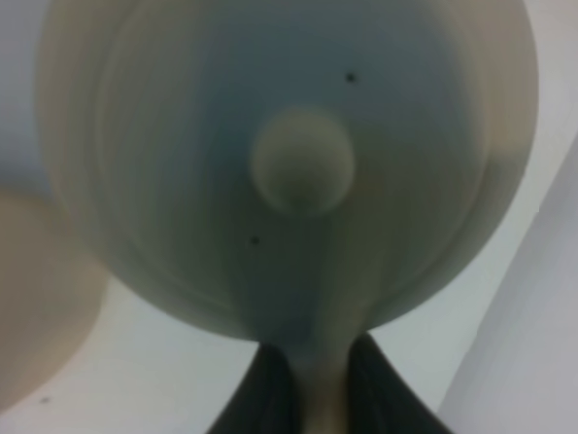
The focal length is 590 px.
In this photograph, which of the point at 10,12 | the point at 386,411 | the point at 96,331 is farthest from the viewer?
the point at 96,331

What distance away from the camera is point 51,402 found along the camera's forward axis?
0.802 ft

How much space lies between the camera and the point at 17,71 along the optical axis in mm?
158

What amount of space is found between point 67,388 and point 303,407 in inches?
6.48

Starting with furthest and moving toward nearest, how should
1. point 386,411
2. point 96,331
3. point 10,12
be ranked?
point 96,331, point 10,12, point 386,411

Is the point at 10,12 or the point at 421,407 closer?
the point at 421,407

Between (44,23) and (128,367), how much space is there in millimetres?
145

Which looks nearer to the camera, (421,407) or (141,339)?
(421,407)

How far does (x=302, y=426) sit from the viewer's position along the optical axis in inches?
4.37

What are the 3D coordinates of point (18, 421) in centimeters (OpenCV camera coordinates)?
(-11.1, 8.4, 24.6)

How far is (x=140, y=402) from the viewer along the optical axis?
0.854 ft

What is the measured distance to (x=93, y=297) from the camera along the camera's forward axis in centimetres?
21.5

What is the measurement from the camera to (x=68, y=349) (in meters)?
0.227

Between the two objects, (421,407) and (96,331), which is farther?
(96,331)

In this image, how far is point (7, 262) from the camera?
0.603 ft

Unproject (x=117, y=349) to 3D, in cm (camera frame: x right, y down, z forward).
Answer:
(-6.9, 5.3, 23.9)

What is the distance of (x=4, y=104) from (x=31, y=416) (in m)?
0.143

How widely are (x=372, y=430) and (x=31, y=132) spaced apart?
134 millimetres

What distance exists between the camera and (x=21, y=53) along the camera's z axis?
156 millimetres

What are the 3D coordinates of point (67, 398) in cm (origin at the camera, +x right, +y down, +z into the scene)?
(-9.1, 7.4, 24.6)

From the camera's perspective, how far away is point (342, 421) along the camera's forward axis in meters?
0.112

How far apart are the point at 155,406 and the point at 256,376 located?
18.2 centimetres
